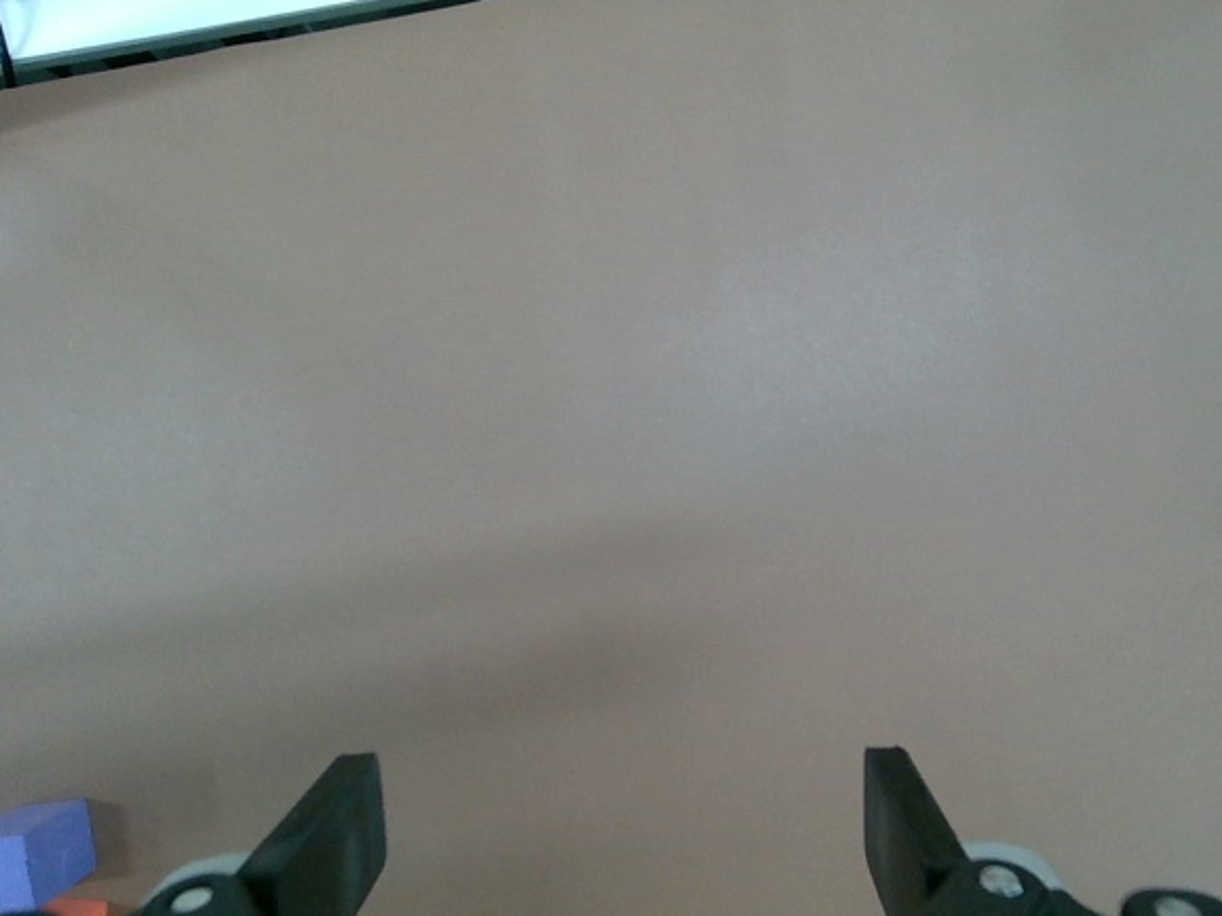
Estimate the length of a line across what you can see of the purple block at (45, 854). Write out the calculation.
True span ~ 6.7 cm
Edges: (41, 805), (49, 899)
Apparent span = sqrt((49 - 41)**2 + (899 - 805)**2) = 94 px
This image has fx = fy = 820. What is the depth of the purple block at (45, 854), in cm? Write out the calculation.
Distance from the camera = focal length * true span / apparent span = 820 * 6.7 / 94 = 58.4 cm
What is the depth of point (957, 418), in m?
0.61
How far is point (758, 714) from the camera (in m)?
0.64
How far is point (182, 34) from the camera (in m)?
0.60
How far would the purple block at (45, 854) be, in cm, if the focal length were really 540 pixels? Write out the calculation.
Distance from the camera = focal length * true span / apparent span = 540 * 6.7 / 94 = 38.5 cm
